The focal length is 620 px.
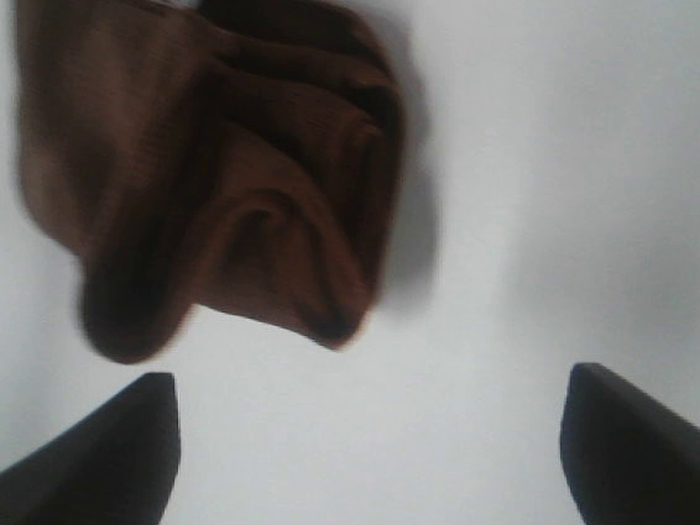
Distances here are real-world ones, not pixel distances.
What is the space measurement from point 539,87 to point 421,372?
105 millimetres

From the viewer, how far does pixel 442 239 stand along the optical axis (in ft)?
0.692

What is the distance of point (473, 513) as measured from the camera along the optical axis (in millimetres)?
218

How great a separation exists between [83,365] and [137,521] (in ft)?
0.858

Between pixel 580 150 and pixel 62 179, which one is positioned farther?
pixel 62 179

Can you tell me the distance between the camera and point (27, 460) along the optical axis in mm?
88

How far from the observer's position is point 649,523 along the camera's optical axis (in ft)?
0.293

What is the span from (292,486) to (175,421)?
0.160 meters

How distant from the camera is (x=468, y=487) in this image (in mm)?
218

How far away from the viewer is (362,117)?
194 millimetres

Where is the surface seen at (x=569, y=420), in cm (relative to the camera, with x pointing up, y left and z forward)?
(-3.0, -4.1, 11.7)

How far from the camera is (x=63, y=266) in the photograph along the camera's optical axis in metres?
0.338

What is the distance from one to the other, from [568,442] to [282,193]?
0.367 feet

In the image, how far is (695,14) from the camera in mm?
161

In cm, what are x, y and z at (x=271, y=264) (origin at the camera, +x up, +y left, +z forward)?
(-0.1, 2.5, 19.7)

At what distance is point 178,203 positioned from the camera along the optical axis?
0.198 metres

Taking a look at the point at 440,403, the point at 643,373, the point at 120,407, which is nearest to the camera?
the point at 120,407

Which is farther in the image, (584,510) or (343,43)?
(343,43)

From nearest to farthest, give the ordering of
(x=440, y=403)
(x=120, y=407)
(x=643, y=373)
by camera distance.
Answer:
(x=120, y=407) → (x=643, y=373) → (x=440, y=403)

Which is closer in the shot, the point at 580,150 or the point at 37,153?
the point at 580,150

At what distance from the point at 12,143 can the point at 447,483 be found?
29.0 centimetres

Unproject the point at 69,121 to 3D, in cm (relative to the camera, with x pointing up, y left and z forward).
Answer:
(5.2, 10.2, 23.0)
